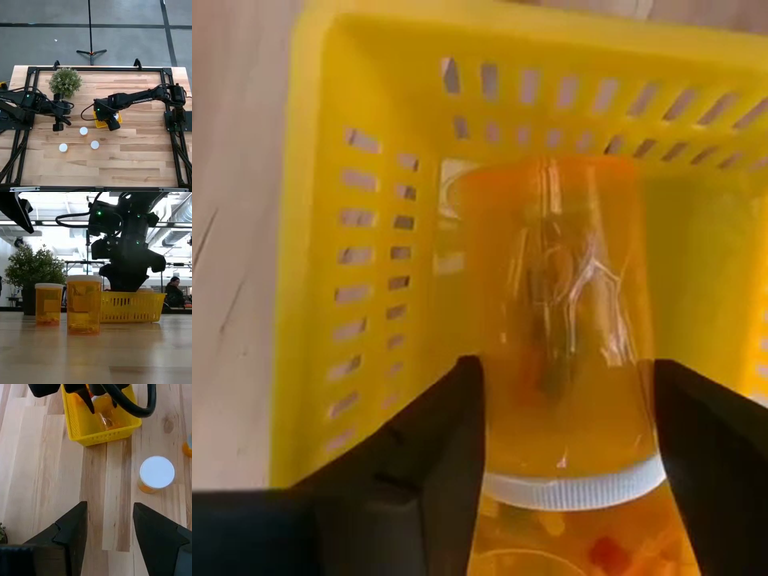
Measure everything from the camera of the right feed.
<question>In end-effector terms, how much left/right and up/down until the tool tip points at the bottle at column 565, row 346, in centimetres?</question>
<answer>Left 0.3 centimetres and up 1.0 centimetres</answer>
